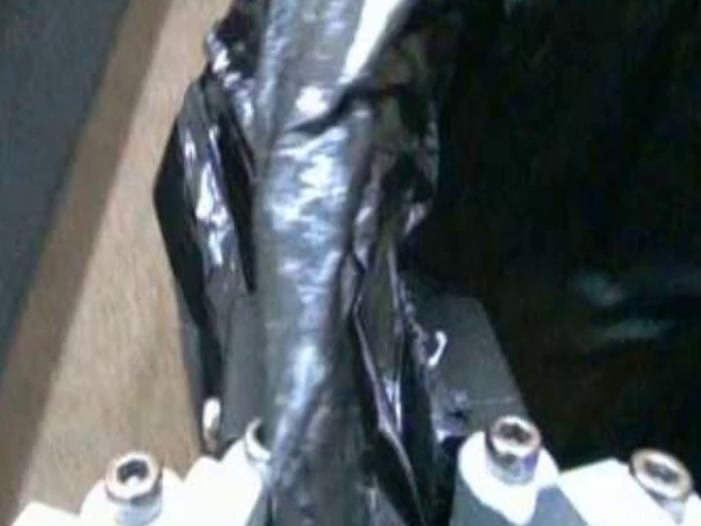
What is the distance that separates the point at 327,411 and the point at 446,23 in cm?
4.8

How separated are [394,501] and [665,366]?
5.54 inches

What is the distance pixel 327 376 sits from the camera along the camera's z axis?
0.085 meters

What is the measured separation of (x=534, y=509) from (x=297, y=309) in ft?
0.112

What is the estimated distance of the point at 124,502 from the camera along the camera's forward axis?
0.086 meters

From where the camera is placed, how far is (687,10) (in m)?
0.154

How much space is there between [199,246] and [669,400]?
15.0cm

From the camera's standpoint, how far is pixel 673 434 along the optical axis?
218mm

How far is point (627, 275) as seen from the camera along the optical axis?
192 mm

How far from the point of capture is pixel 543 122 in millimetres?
150

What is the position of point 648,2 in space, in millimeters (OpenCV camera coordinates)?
(59, -39, 145)

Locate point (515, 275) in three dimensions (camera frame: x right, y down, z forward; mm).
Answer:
(41, 2, 179)

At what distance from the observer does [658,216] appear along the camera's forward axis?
18.6cm

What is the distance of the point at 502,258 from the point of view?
0.174 meters

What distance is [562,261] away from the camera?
0.183 m

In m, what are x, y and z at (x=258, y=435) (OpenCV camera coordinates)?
(-0.012, 0.017, 0.089)

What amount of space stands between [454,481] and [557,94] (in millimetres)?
77
